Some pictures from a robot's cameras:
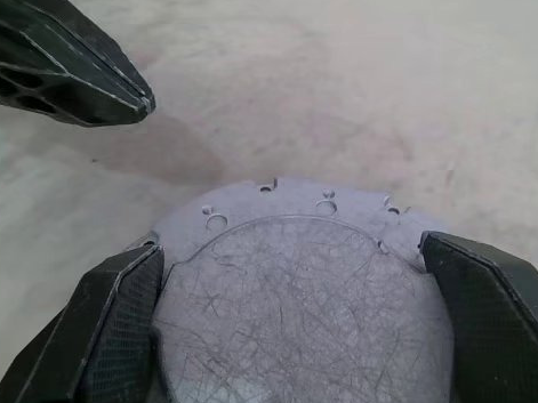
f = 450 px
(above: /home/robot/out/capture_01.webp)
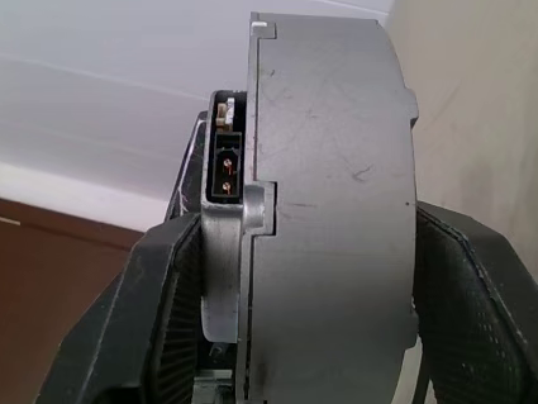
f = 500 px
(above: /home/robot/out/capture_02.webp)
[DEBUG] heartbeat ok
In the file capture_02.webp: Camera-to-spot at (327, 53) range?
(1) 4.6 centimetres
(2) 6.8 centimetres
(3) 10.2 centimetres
(3) 10.2 centimetres

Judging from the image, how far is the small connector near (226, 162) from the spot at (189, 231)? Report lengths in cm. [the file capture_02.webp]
1.7 centimetres

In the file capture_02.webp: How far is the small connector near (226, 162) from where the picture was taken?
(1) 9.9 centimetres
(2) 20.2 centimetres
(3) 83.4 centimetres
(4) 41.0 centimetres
(1) 9.9 centimetres

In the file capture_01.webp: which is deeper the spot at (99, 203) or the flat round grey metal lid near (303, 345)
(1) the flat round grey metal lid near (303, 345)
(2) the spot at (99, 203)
(2) the spot at (99, 203)

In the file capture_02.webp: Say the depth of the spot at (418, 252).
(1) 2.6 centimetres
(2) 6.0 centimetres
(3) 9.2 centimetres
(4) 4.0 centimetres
(3) 9.2 centimetres

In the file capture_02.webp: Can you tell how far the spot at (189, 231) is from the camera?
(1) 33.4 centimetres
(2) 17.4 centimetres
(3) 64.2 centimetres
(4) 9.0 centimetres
(4) 9.0 centimetres

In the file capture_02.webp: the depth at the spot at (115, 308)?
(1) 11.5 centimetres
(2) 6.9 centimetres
(2) 6.9 centimetres

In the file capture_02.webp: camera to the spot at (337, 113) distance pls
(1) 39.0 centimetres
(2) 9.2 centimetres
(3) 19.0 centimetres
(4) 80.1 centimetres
(2) 9.2 centimetres

